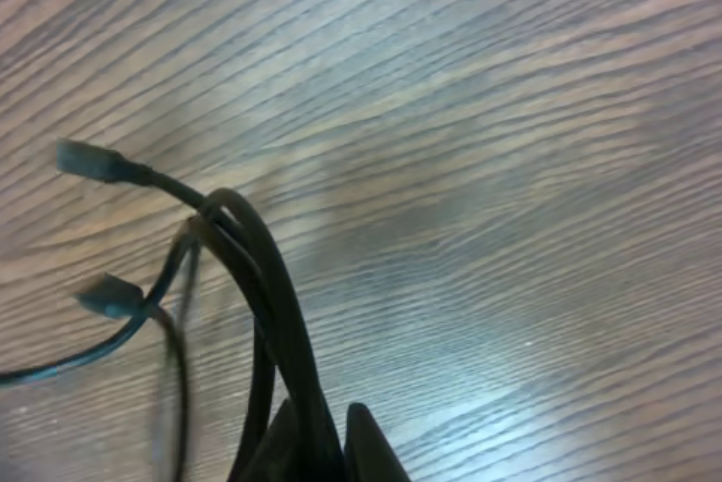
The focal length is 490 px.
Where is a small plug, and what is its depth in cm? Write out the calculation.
Location: (93, 162)
Endpoints: (57, 153), (150, 176)
Apparent span = sqrt((150 - 57)**2 + (176 - 153)**2) = 96 px
Physical span ~ 4.9 cm
Distance from the camera = focal length * physical span / apparent span = 490 * 4.9 / 96 = 25.0 cm
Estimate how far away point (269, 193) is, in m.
0.241
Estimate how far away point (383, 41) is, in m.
0.220
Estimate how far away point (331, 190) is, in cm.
23.8
